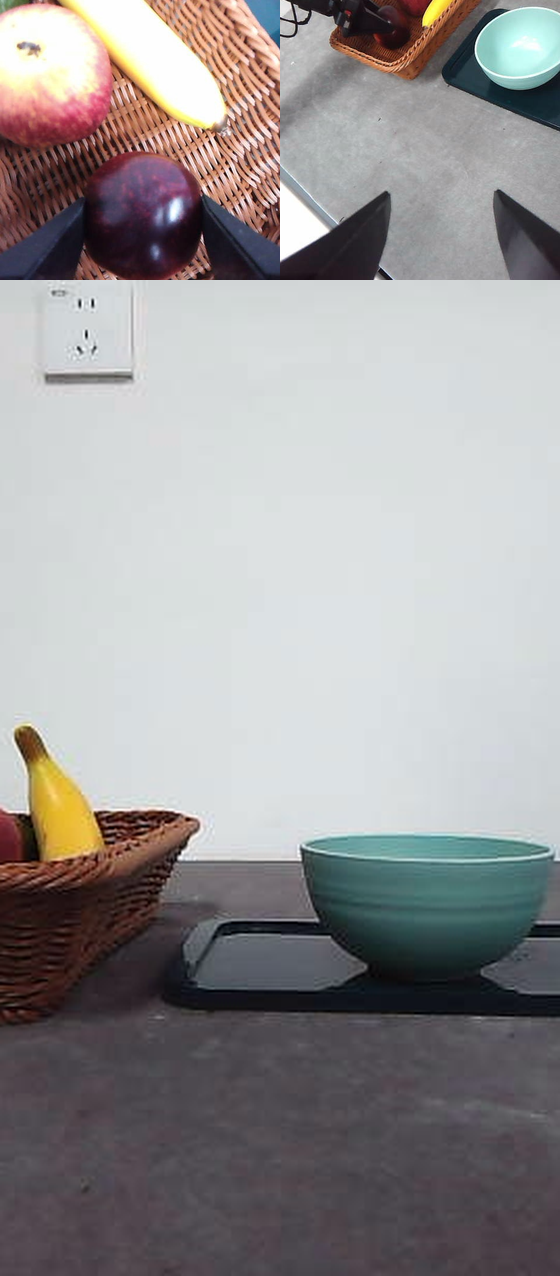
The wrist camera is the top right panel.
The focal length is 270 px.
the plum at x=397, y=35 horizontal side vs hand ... Left
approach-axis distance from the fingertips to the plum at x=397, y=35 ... 0.400m
